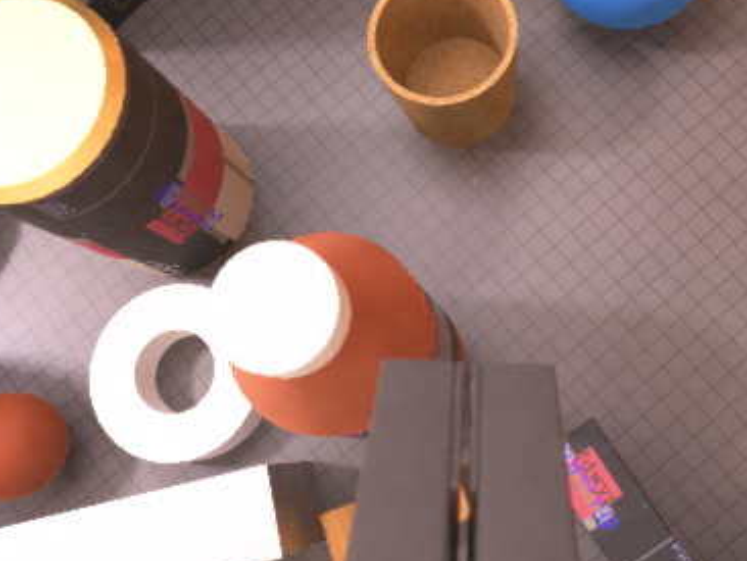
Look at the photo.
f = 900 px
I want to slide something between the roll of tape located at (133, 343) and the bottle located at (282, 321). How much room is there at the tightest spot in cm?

1.9

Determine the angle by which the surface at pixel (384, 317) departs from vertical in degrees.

26

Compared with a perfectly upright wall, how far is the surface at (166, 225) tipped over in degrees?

0

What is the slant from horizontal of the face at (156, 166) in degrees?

90

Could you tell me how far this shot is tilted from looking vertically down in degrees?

15

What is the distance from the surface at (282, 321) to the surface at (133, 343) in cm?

16.8

